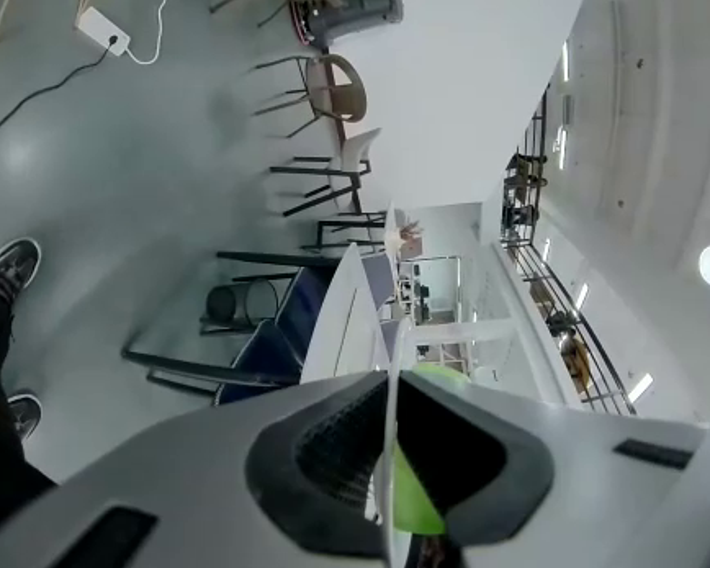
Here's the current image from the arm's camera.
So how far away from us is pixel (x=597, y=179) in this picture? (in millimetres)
around 3668 mm
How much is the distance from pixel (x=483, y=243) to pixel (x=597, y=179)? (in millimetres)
around 3232 mm
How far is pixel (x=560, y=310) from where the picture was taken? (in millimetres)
around 3581 mm
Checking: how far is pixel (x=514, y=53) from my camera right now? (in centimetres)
around 174.6 cm
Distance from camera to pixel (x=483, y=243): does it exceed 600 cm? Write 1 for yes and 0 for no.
0
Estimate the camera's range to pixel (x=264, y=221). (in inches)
around 63.3 in
